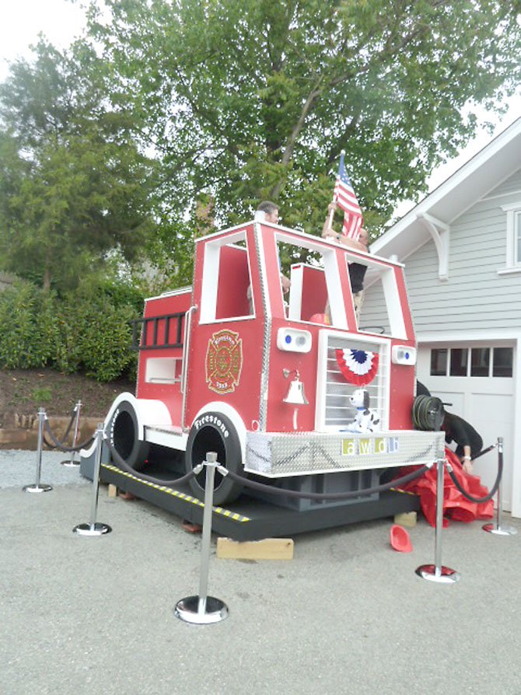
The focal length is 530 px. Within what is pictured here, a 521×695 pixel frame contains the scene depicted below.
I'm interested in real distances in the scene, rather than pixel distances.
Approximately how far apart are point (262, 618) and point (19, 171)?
1023 centimetres

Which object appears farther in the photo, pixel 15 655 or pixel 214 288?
pixel 214 288

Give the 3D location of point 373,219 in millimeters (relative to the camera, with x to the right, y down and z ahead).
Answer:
(2859, -3232, 13359)

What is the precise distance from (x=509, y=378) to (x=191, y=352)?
4.28 m

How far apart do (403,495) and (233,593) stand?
108 inches

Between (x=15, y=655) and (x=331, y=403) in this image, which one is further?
(x=331, y=403)

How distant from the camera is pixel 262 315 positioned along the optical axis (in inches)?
189

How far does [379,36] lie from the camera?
1312cm

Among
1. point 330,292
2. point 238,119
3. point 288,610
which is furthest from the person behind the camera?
point 238,119

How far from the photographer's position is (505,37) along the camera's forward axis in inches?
562

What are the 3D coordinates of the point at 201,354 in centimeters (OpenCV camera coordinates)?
(-62, 8, 558)

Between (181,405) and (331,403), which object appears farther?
(181,405)

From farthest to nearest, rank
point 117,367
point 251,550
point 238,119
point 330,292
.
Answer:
1. point 238,119
2. point 117,367
3. point 330,292
4. point 251,550

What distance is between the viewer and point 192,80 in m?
14.9

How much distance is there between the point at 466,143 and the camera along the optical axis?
15961 mm

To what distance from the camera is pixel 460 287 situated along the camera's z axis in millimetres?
7629

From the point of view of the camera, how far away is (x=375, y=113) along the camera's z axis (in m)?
14.8

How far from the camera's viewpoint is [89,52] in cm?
1414

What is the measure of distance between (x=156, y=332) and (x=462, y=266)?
175 inches

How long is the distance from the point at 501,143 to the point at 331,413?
4395mm

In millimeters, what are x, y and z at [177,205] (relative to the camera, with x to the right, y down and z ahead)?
(-2516, -4312, 16062)

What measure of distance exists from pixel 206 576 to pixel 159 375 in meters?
3.76

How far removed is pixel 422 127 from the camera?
1476 cm
